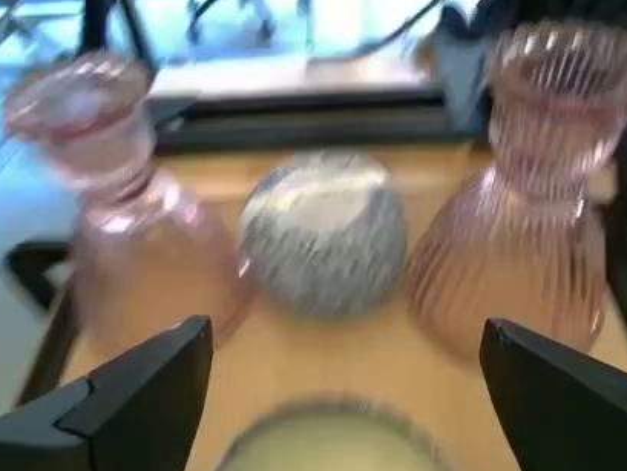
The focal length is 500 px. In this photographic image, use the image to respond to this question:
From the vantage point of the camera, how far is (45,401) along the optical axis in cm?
6.5

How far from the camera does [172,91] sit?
55.7cm

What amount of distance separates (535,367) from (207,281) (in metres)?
0.11

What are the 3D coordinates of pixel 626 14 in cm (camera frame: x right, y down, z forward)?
(19.3, -13.6, 31.5)

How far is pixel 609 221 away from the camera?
28.3cm

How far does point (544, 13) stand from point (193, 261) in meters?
0.36

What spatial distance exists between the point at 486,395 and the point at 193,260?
103 mm

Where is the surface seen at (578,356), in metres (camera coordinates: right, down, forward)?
(0.046, 0.021, 0.086)

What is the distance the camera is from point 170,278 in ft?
0.53

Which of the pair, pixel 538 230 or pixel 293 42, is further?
pixel 293 42

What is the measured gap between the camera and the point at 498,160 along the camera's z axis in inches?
5.58

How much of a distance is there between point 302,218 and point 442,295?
5.2cm

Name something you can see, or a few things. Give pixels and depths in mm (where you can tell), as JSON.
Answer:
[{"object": "pink ribbed holder", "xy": [540, 201], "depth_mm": 138}, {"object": "cream-white holder", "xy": [331, 462]}, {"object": "silvery round holder", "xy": [325, 247], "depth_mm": 158}]

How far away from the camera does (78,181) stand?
0.458 ft

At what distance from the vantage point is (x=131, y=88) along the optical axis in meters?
0.13

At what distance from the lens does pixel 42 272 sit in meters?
0.39

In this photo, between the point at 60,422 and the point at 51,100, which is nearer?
the point at 60,422
